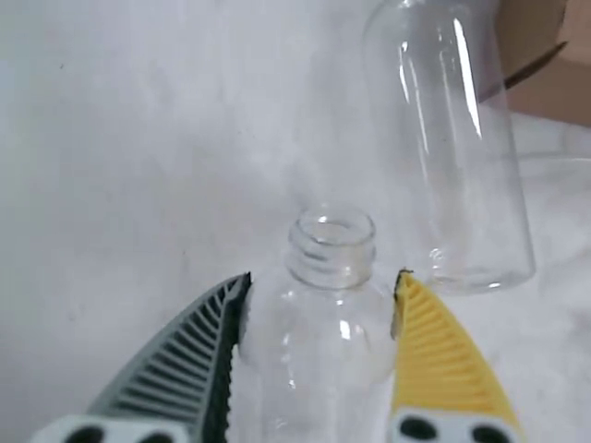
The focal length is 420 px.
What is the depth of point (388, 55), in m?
0.161
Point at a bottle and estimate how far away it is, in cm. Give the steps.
Position in the image: (441, 122)
Opposite edges: (378, 153), (512, 134)
Span in pixels = √((512 − 378)² + (153 − 134)²) = 135 px
Real span ≈ 5.1 cm
Distance from the camera = focal length × real span ÷ span in pixels = 420 × 5.1 ÷ 135 = 15.9 cm
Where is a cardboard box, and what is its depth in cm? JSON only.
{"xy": [542, 34], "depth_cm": 11.6}
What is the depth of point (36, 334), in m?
0.172
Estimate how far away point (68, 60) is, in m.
0.169
